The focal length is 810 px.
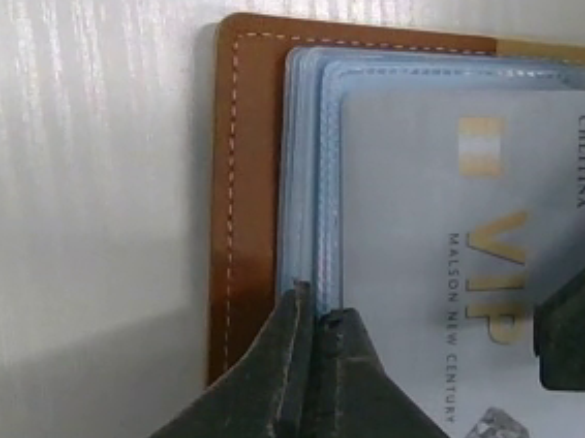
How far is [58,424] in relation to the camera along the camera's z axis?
14.8cm

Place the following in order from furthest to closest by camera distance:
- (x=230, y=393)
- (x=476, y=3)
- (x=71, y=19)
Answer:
1. (x=476, y=3)
2. (x=71, y=19)
3. (x=230, y=393)

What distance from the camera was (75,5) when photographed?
143mm

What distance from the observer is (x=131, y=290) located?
150mm

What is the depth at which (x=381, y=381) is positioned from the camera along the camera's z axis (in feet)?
0.340

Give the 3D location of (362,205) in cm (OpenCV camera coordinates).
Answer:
(1.3, -0.2, 14.7)

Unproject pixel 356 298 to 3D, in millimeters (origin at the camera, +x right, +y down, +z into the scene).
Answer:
(12, 15, 149)

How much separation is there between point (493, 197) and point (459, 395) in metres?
0.039

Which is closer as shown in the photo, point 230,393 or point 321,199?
point 230,393

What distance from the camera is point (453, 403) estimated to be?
154 mm

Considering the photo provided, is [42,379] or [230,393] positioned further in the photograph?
[42,379]

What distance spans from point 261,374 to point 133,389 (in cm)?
5.1

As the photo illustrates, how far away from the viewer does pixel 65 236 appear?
0.146 m

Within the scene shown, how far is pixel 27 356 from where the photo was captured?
145 mm

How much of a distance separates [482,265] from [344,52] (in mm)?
47

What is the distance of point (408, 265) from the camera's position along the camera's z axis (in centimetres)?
14.9

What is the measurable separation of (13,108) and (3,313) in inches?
1.37
